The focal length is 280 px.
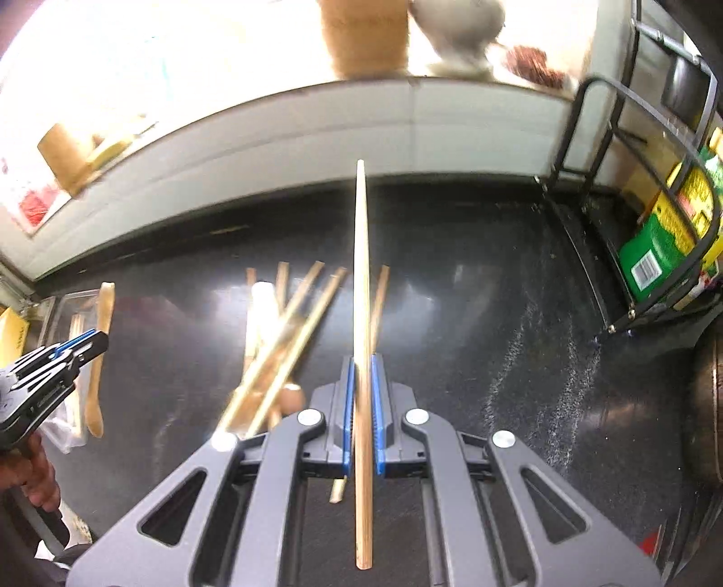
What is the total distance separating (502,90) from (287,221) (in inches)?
12.54

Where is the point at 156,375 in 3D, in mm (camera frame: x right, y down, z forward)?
(-256, 98, 263)

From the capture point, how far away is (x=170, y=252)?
1.197 feet

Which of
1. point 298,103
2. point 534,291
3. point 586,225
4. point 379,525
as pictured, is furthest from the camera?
point 586,225

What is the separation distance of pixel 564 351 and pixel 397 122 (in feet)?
1.00

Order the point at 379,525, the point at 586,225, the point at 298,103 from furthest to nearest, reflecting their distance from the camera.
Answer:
the point at 586,225 > the point at 298,103 > the point at 379,525

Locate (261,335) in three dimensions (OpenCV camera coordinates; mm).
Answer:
(-107, 42, 278)

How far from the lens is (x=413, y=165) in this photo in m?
0.31

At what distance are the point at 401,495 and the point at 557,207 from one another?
1.246 ft

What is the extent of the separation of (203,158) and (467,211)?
350 millimetres

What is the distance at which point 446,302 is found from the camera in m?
0.28

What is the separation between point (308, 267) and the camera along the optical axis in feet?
1.03

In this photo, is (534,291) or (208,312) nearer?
(534,291)

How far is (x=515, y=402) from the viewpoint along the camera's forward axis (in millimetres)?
217

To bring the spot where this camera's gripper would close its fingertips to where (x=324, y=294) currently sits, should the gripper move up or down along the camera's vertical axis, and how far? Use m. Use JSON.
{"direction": "up", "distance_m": 0.038}

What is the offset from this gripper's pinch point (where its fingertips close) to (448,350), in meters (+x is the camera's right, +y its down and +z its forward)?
(0.080, 0.015, 0.122)

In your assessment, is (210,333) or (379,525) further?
(210,333)

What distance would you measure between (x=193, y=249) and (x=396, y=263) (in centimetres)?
30.1

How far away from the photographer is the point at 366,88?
22.5 centimetres

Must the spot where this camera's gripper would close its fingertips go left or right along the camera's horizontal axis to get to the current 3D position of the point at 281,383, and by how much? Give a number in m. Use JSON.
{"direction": "left", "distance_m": 0.076}

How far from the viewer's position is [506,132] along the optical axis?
0.26 meters

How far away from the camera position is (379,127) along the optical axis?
0.27 meters

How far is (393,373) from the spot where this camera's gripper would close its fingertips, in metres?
0.12

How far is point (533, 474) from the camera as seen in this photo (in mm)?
48

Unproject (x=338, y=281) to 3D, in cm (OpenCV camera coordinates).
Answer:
(-2.7, -1.6, 29.9)

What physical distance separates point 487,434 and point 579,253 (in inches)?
9.16

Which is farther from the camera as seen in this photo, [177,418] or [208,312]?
[208,312]
